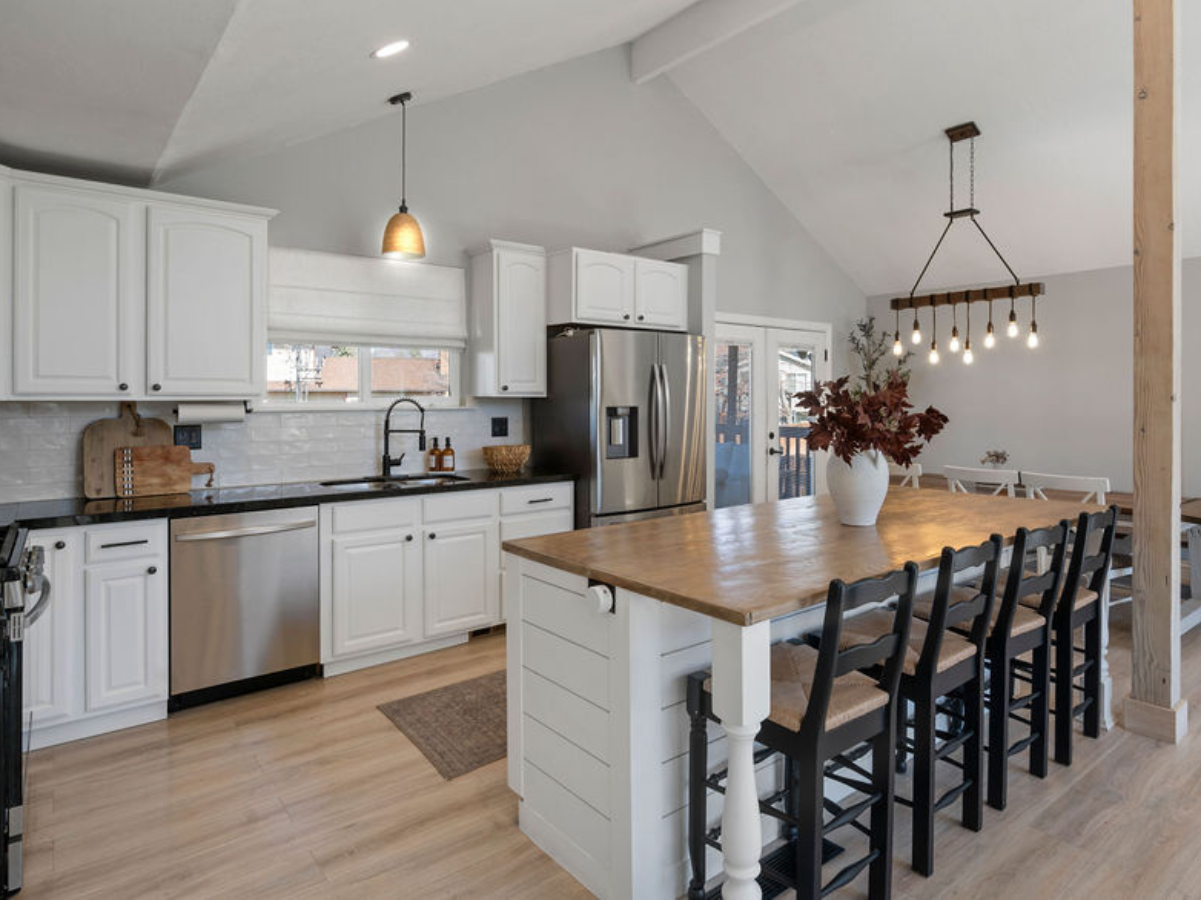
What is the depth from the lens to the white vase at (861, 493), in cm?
271.7
